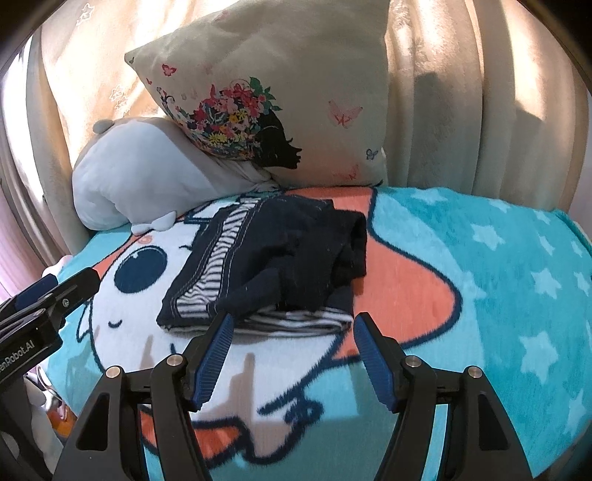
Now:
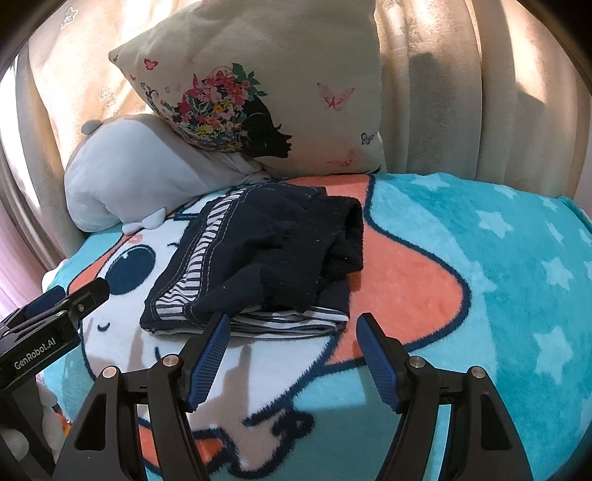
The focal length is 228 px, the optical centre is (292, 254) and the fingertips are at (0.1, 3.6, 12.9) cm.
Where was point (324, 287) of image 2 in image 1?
[332, 291]
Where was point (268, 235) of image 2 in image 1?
[282, 242]
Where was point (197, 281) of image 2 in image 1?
[217, 282]
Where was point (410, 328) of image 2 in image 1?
[405, 328]
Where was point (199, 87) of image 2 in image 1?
[217, 97]
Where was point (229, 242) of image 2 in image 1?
[247, 248]
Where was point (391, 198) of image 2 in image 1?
[392, 211]
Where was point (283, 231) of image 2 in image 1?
[296, 240]
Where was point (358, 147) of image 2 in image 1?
[363, 161]
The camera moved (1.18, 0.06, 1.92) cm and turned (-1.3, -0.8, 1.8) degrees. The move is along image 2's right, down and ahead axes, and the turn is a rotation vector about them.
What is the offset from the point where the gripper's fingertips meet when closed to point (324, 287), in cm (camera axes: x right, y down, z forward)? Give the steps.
In image 1: (332, 291)
Lens distortion: small
Without the rotation = (332, 291) rotated by (1.3, 0.8, -1.8) degrees = (336, 284)
Disparity in x = 336 − 324 = 12 px
Pixels from centre = 336 − 292 = 44 px
Depth = (focal length × move right − pixels from centre × move ahead) / disparity = (228 × 1.18 − 44 × 1.92) / 12 = (269.04 − 84.48) / 12 = 184.56 / 12 = 15.4 cm
Right of the camera = (x − centre x) × depth / focal length = (324 − 292) × 15.4 / 228 = 2.2 cm
Down from the camera = (y − centre y) × depth / focal length = (287 − 254) × 15.4 / 228 = 2.2 cm
From the fingertips = (right, down, depth) − fingertips = (2.2, 2.2, 15.4) − (0.1, 3.6, 12.9) = (2.1, -1.4, 2.5) cm
If I closed now, would that point be between the fingertips? no
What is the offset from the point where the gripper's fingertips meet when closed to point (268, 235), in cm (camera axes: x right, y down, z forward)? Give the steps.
In image 1: (282, 242)
Lens distortion: small
Without the rotation = (282, 242) rotated by (1.3, 0.8, -1.8) degrees = (285, 237)
Disparity in x = 285 − 268 = 17 px
Pixels from centre = 285 − 292 = -7 px
Depth = (focal length × move right − pixels from centre × move ahead) / disparity = (228 × 1.18 − (-7) × 1.92) / 17 = (269.04 − (-13.44)) / 17 = 282.48 / 17 = 16.6 cm
Right of the camera = (x − centre x) × depth / focal length = (268 − 292) × 16.6 / 228 = -1.7 cm
Down from the camera = (y − centre y) × depth / focal length = (235 − 254) × 16.6 / 228 = -1.4 cm
From the fingertips = (right, down, depth) − fingertips = (-1.7, -1.4, 16.6) − (0.1, 3.6, 12.9) = (-1.8, -5.0, 3.7) cm
If I closed now, would that point be between the fingertips? no
